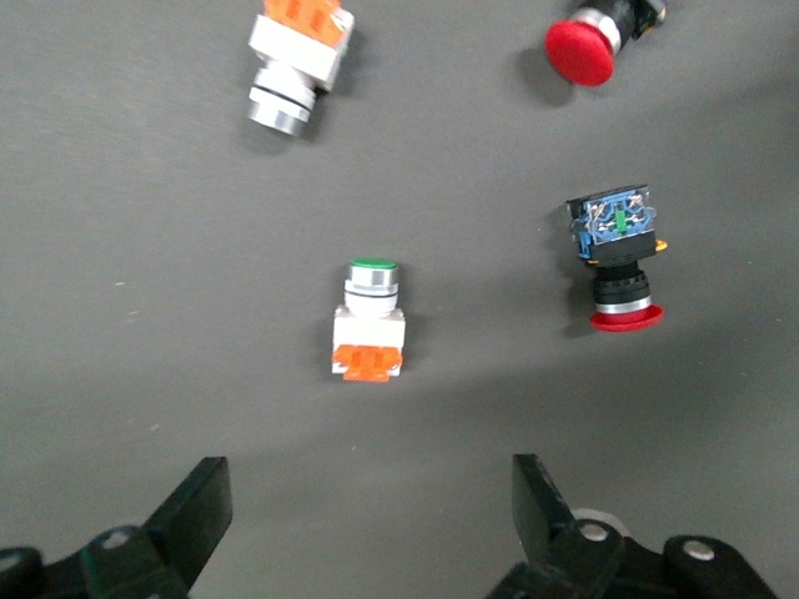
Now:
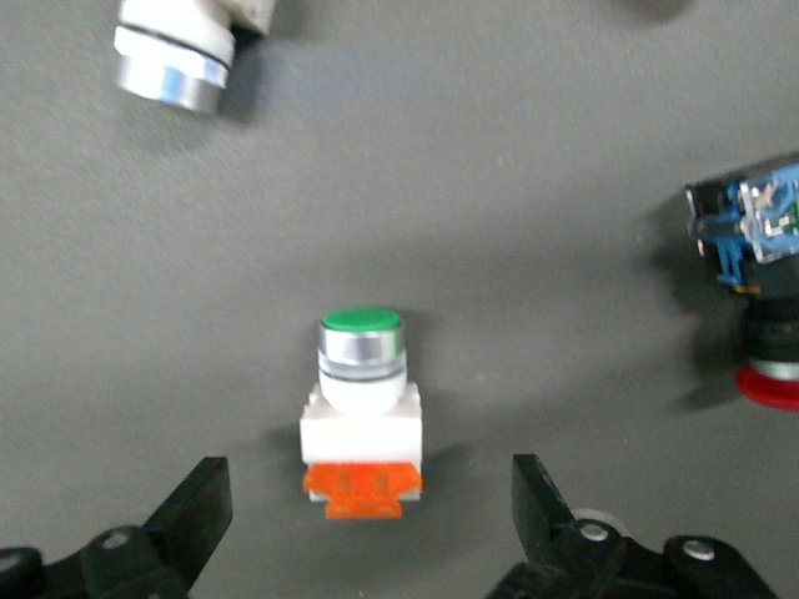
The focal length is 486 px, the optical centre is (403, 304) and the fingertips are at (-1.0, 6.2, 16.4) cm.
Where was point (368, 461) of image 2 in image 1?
[371, 346]
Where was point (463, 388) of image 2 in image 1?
[429, 313]
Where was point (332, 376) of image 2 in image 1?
[353, 293]
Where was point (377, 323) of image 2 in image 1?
[382, 265]
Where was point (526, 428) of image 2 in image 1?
[465, 342]
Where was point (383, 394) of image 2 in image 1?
[382, 306]
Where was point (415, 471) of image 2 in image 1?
[398, 353]
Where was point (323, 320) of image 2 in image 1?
[350, 261]
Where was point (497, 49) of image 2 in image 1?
[463, 113]
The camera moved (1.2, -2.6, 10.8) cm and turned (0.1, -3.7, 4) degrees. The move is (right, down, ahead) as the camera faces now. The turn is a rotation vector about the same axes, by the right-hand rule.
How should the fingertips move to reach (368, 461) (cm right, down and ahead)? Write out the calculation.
Match in image 1: (371, 346)
Lens distortion: small
Without the rotation = (371, 346) rotated by (-0.1, 3.7, -4) degrees = (405, 348)
Shift in y = 348 - 461 = -113 px
Pixels from centre = 348 - 304 = 44 px
Depth = (focal length × move down - pixels from centre × move ahead) / shift = (486 × (-2.6) - 44 × 10.8) / (-113) = (-1263.6 - 475.2) / (-113) = -1738.8 / (-113) = 15.4 cm
Right of the camera = (x - centre x) × depth / focal length = (368 - 403) × 15.4 / 486 = -1.1 cm
Down from the camera = (y - centre y) × depth / focal length = (461 - 304) × 15.4 / 486 = 5.0 cm
From the fingertips = (right, down, depth) - fingertips = (-1.1, 5.0, 15.4) - (-1.0, 6.2, 16.4) = (-0.1, -1.2, -1.0) cm
Between the fingers? maybe
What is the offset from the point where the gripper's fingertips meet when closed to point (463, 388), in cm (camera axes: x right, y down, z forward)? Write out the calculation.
Match in image 1: (429, 313)
Lens distortion: small
Without the rotation = (429, 313) rotated by (-0.1, 3.7, -4) degrees = (461, 311)
Shift in y = 311 - 388 = -77 px
Pixels from centre = 311 - 304 = 7 px
Depth = (focal length × move down - pixels from centre × move ahead) / shift = (486 × (-2.6) - 7 × 10.8) / (-77) = (-1263.6 - 75.6) / (-77) = -1339.2 / (-77) = 17.4 cm
Right of the camera = (x - centre x) × depth / focal length = (463 - 403) × 17.4 / 486 = 2.1 cm
Down from the camera = (y - centre y) × depth / focal length = (388 - 304) × 17.4 / 486 = 3.0 cm
From the fingertips = (right, down, depth) - fingertips = (2.1, 3.0, 17.4) - (-1.0, 6.2, 16.4) = (3.1, -3.2, 1.0) cm
Between the fingers? no
